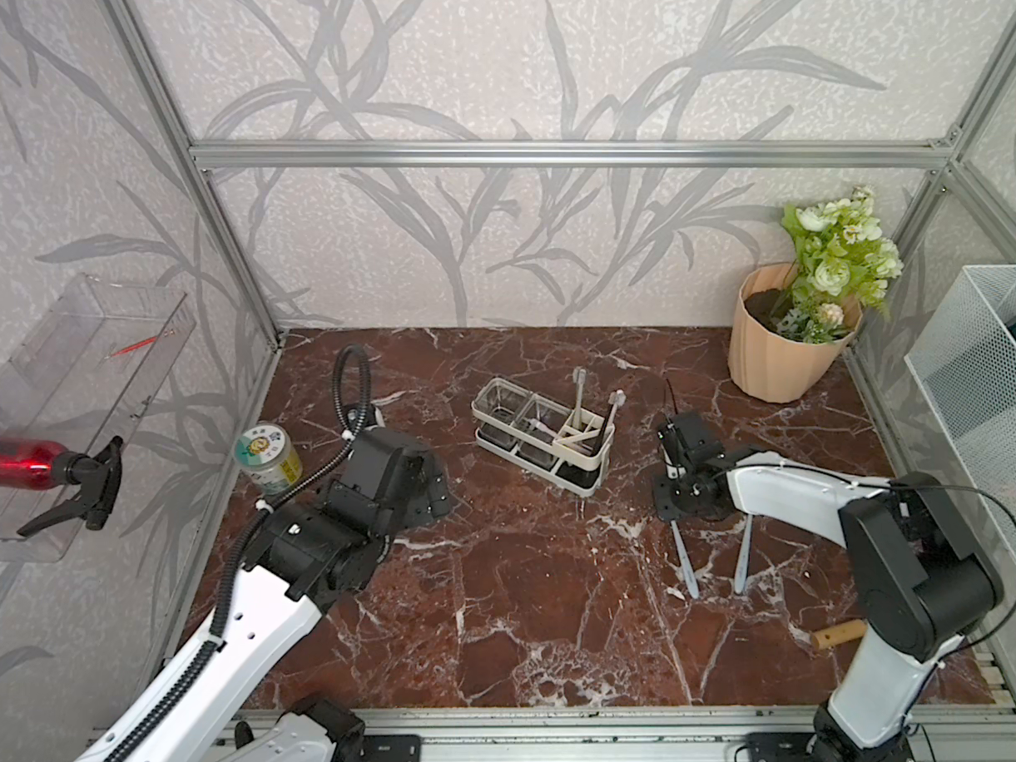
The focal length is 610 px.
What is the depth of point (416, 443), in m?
0.578
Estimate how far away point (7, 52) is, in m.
0.658
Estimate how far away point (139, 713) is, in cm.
41.3
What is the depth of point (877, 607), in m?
0.511
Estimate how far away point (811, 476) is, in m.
0.608
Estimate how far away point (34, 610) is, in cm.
69.7
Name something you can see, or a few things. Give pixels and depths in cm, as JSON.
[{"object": "aluminium mounting rail", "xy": [678, 760], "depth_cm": 76.5}, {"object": "green white artificial flowers", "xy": [846, 268], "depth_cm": 93.4}, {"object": "small green tin can", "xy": [265, 454], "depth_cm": 95.1}, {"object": "aluminium frame", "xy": [966, 194], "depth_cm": 94.8}, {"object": "beige ribbed flower pot", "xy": [767, 363], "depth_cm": 102.5}]
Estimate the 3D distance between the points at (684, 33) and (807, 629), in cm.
84.9
